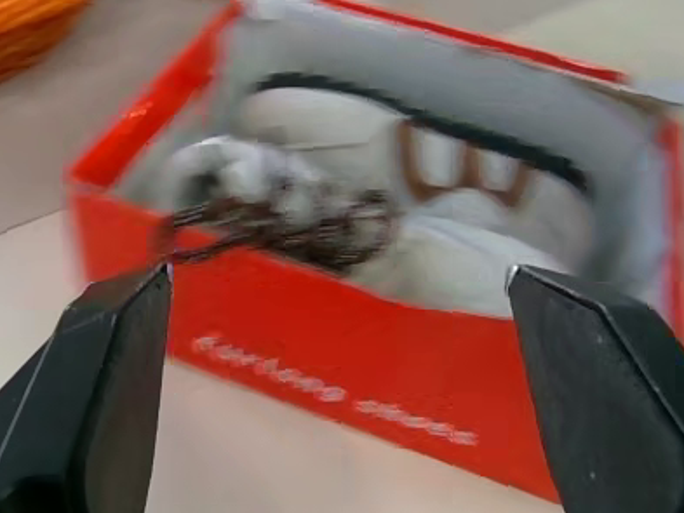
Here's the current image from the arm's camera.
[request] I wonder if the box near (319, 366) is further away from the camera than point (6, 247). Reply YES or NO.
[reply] NO
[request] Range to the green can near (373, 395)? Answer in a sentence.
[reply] I can't answer that: there isn't a green can in the photo.
